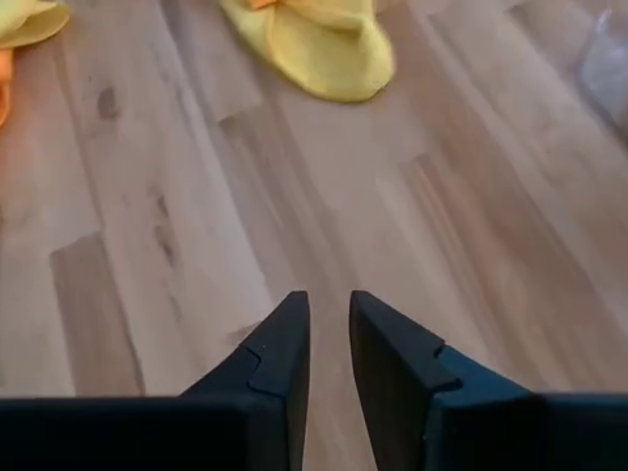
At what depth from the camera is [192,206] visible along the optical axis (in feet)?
0.920

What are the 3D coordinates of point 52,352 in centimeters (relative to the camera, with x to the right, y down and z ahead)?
(-16.6, 7.4, 26.0)

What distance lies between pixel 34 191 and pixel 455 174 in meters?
0.295

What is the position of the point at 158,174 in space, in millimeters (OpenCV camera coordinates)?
(-109, -43, 292)

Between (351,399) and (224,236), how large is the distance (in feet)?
0.408

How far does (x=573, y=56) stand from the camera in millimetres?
280

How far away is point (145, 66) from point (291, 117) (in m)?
0.131

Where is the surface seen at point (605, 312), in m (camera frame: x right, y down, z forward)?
(0.153, 0.040, 0.229)

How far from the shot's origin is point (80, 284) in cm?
27.2

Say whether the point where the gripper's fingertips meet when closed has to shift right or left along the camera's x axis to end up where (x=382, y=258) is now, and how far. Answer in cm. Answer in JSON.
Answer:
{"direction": "right", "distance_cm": 3.5}

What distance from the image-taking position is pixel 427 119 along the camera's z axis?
279mm

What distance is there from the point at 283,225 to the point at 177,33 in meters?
0.191

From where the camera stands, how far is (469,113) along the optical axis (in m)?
0.277

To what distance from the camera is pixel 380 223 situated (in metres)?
0.260

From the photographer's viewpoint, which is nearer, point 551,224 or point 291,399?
point 291,399

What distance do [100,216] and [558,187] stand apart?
0.294m

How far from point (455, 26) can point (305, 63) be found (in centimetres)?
10.8

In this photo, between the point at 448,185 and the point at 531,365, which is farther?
the point at 448,185

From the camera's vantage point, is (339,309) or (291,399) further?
(339,309)

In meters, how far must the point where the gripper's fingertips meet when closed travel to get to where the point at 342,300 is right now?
0.140

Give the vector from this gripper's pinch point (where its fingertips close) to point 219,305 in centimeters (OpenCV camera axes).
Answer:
(-6.3, 2.4, 14.6)

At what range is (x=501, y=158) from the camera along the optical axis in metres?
0.264

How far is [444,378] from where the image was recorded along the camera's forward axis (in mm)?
63

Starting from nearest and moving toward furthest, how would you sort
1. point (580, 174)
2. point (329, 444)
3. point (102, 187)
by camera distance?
point (329, 444) → point (580, 174) → point (102, 187)

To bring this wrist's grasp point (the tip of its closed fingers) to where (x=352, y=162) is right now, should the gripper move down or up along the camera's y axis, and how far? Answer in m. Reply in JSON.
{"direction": "up", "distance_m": 0.065}

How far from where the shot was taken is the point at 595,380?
219 mm

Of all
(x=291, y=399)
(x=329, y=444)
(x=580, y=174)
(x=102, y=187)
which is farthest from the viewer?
(x=102, y=187)
